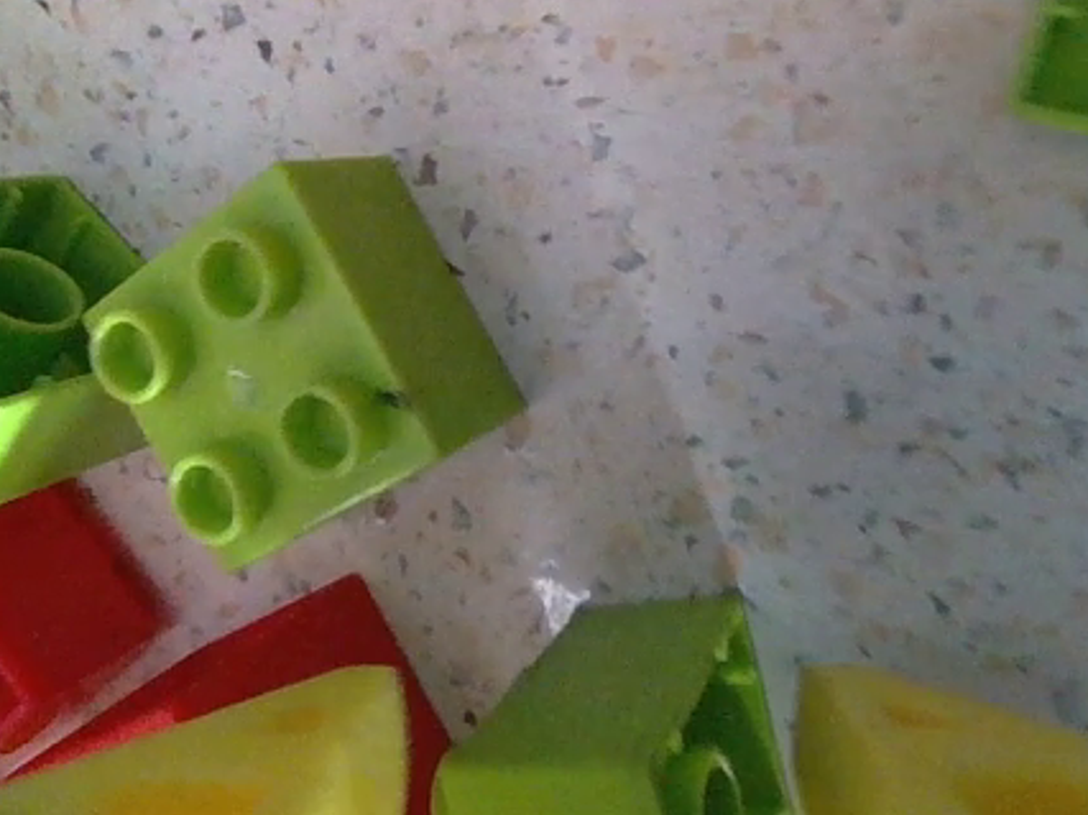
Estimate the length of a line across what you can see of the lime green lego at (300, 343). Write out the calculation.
True size ≈ 3.5 cm
Edges: (144, 430), (446, 263)
Apparent size = √((446 − 144)² + (430 − 263)²) = 345 px
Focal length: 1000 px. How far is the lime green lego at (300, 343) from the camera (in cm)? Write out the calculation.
Depth = focal length × true size ÷ apparent size = 1000 × 3.5 ÷ 345 = 10.1 cm
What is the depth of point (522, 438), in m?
0.109
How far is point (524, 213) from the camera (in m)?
0.104
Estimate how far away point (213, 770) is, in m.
0.070
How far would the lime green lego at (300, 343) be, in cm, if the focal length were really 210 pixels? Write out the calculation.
Depth = focal length × true size ÷ apparent size = 210 × 3.5 ÷ 345 = 2.1 cm
